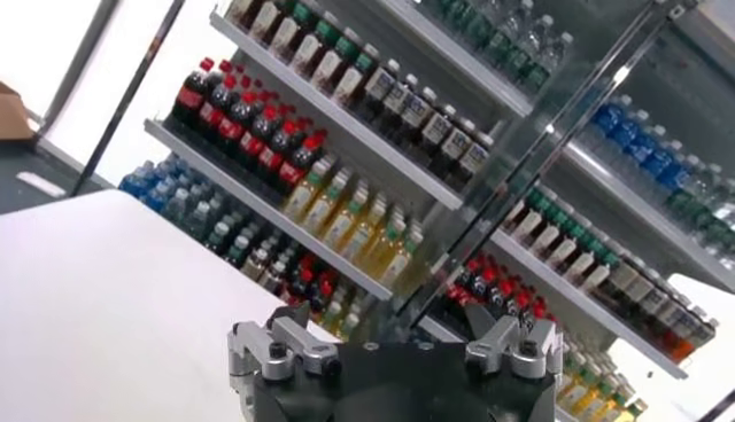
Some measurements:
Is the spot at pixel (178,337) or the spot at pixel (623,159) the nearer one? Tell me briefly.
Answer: the spot at pixel (178,337)
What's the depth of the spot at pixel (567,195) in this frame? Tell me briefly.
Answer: 1.443 meters, roughly.
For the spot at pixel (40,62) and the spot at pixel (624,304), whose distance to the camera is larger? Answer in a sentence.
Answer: That's the spot at pixel (40,62).
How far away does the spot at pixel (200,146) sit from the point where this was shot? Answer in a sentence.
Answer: It's 1.120 meters away.
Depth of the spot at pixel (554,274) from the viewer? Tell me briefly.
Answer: Approximately 1.181 meters.
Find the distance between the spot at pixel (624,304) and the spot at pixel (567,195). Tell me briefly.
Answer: Straight line: 0.429 meters.
